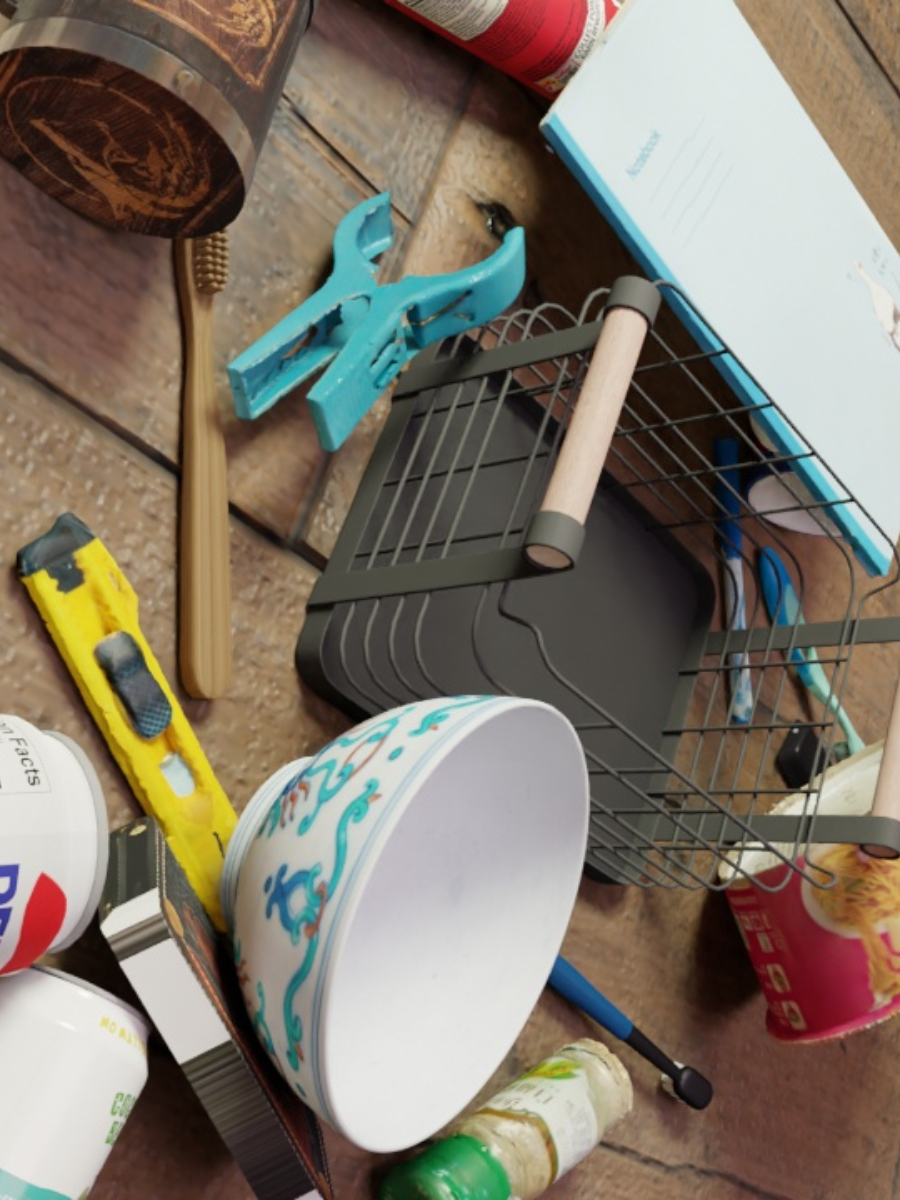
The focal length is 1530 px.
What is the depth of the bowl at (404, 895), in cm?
48.8
